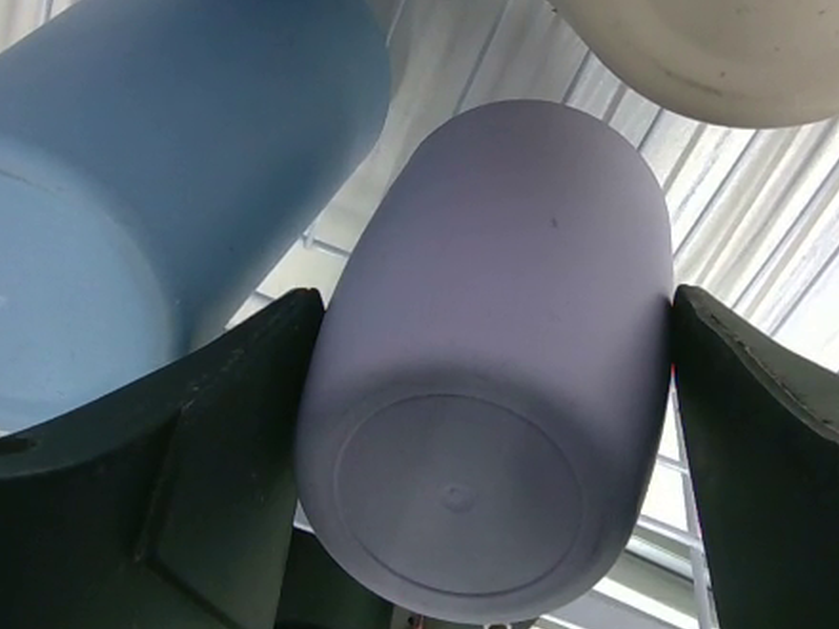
Query: If the lavender cup at x=491, y=363 is pushed straight away from the blue cup at x=119, y=229, which way does the lavender cup at x=491, y=363 slide in the image, right or left?
A. right
B. left
Result: A
Query: Suppose the frame gets spun around a half turn. Would the blue cup at x=119, y=229 then be to the left or right of the lavender cup at x=491, y=363?
A. right
B. left
Result: A
